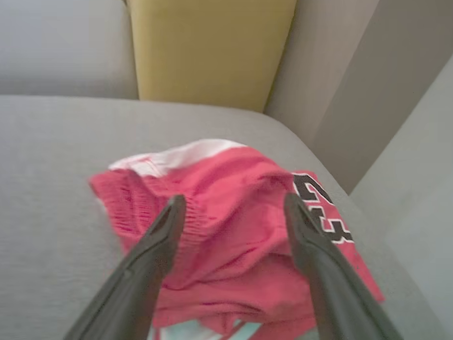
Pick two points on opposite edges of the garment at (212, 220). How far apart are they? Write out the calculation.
Real span ≈ 15.8 cm
Opposite edges: (200, 323), (222, 140)
Span in pixels = sqrt((222 - 200)^2 + (323 - 140)^2) = 184 px
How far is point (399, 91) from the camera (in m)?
0.491
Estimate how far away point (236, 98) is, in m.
0.575
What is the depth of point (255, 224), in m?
0.165
